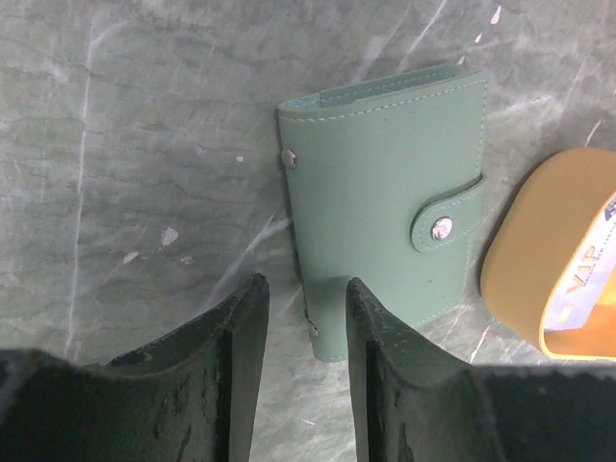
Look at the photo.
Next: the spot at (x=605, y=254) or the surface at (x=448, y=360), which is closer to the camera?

the surface at (x=448, y=360)

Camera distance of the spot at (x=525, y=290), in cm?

18.2 centimetres

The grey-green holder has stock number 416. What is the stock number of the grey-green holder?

416

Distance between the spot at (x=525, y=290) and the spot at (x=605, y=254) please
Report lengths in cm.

6.2 centimetres

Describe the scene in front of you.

A grey-green wallet-like holder with a snap tab lies on a grey, streaked and scuffed surface. Two black gripper fingers reach in from the bottom edge. At the right, a yellow-orange object with a pale label is partly in view.

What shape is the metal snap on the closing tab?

Round

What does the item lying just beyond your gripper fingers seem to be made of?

Leather or imitation leather

